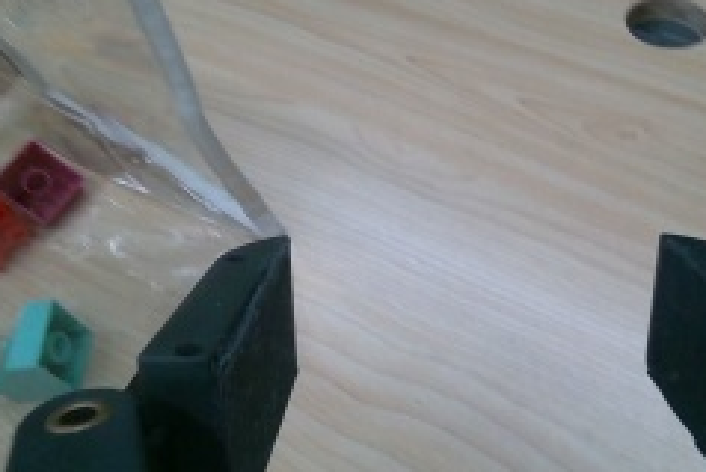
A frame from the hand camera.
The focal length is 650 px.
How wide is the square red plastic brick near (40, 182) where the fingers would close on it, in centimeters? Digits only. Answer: 3.6
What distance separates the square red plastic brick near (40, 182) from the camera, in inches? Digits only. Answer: 12.9
